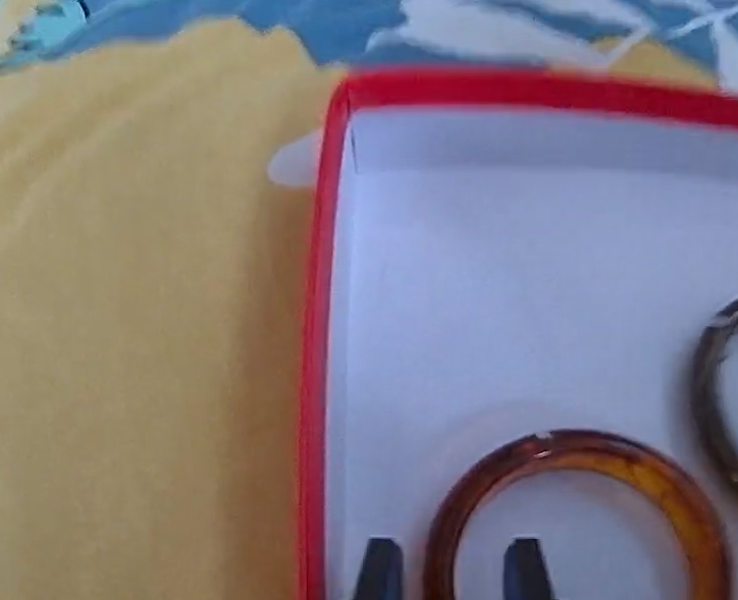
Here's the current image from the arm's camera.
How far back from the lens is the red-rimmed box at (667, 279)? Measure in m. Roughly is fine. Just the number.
0.18
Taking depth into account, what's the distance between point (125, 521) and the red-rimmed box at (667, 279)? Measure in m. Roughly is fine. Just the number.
0.17
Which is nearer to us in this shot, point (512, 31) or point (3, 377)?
point (3, 377)
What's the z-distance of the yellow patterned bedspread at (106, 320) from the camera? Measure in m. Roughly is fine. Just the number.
0.18
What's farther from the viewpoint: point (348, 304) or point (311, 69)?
point (311, 69)
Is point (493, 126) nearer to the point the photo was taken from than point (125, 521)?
no
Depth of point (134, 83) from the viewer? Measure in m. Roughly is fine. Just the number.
0.25
